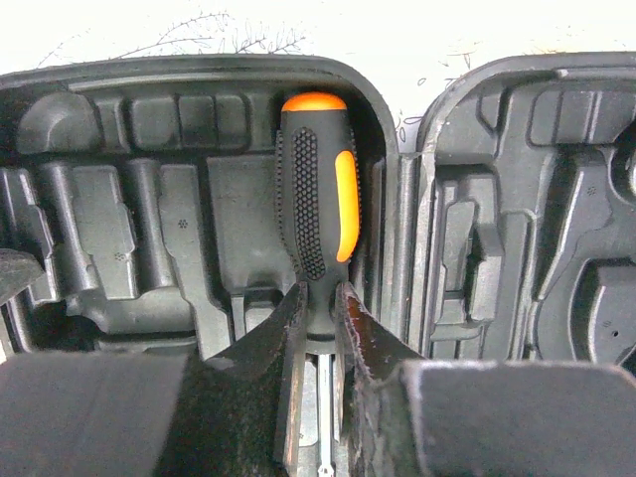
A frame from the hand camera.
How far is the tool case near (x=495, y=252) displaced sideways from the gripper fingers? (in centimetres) 6.8cm right
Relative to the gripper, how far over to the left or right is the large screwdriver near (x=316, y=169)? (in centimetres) 0.1cm left
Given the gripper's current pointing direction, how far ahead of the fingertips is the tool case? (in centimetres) 1.2cm
